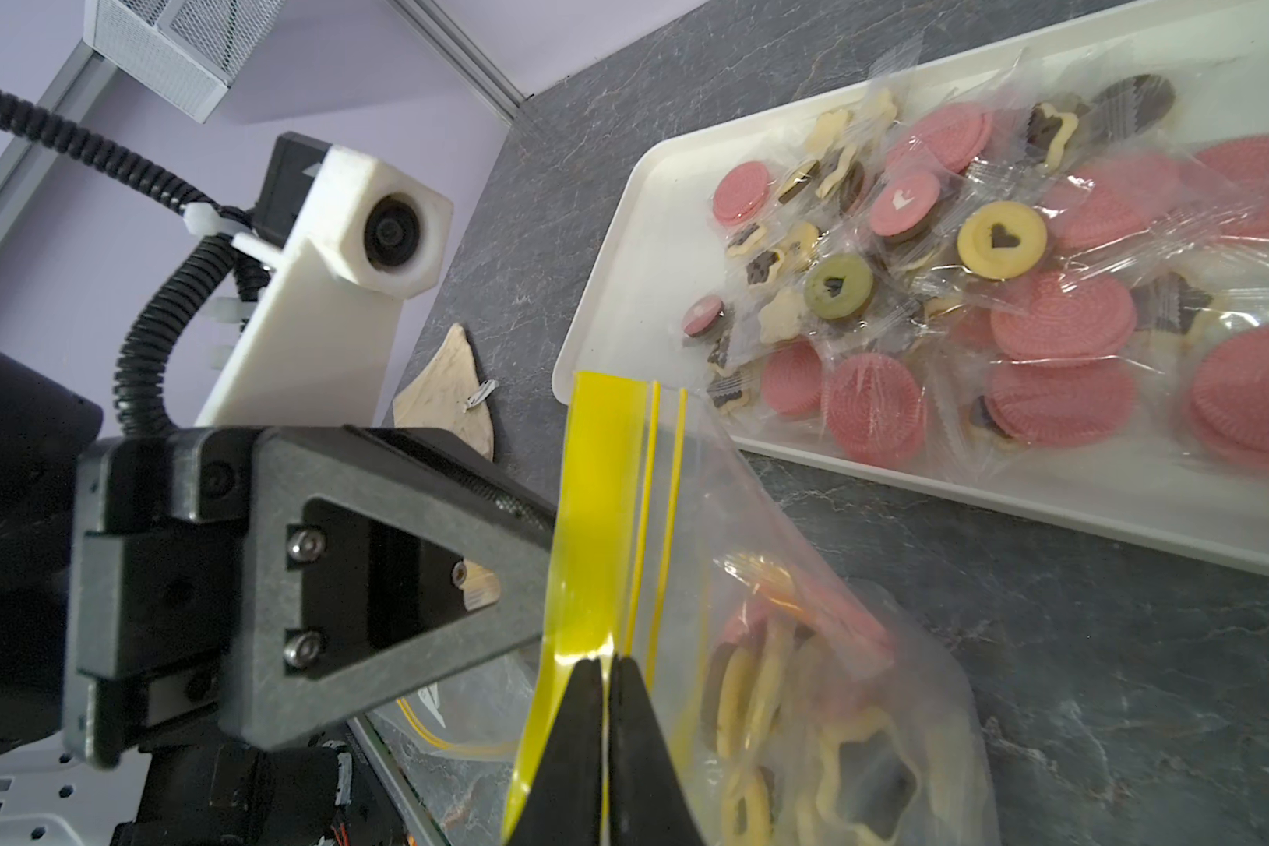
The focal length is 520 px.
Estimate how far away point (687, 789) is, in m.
0.11
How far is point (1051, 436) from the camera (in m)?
0.20
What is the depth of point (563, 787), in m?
0.06
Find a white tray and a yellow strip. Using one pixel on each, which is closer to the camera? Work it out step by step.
White tray: at (1214, 15), depth: about 22.3 cm
Yellow strip: at (597, 600), depth: about 9.8 cm
Comparison: 9.8 < 22.3
Closer: yellow strip
